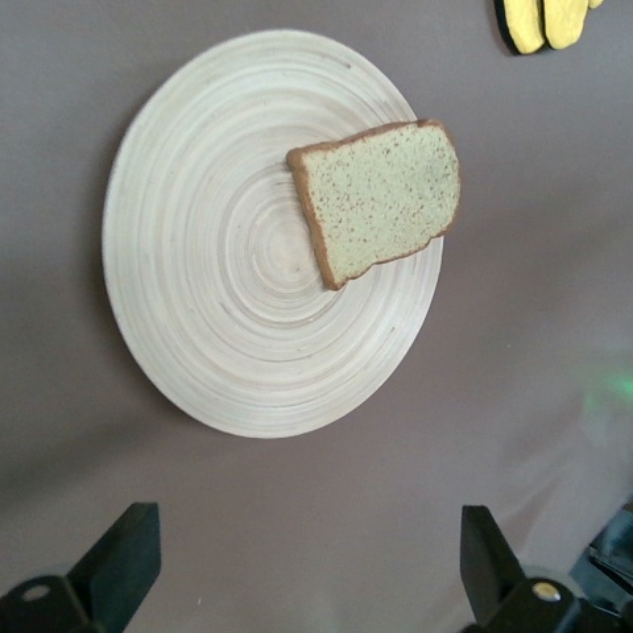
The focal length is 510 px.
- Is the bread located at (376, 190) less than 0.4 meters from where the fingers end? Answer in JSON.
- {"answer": true}
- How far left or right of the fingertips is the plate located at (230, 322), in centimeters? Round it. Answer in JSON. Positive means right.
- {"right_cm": -8}
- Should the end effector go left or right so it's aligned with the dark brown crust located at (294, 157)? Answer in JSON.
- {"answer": "left"}
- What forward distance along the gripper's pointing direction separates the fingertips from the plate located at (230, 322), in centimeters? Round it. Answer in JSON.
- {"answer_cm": 22}
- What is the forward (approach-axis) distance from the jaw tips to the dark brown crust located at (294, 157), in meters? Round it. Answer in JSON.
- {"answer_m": 0.23}
